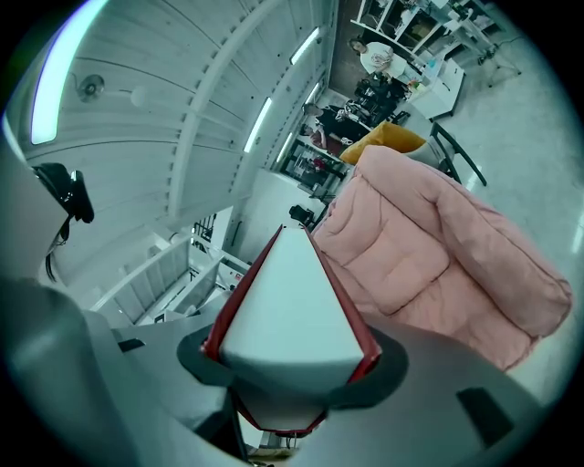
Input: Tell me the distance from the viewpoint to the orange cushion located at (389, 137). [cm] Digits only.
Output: 44
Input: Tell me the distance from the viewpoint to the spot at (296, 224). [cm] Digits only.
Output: 494
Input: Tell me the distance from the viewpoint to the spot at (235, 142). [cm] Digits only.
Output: 267
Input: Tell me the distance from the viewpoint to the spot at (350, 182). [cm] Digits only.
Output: 52
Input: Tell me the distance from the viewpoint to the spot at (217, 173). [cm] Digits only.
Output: 275
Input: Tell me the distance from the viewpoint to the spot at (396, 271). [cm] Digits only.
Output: 47
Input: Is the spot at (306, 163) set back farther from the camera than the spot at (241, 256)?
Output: No.
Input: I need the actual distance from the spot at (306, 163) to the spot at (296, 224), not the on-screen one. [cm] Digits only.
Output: 227
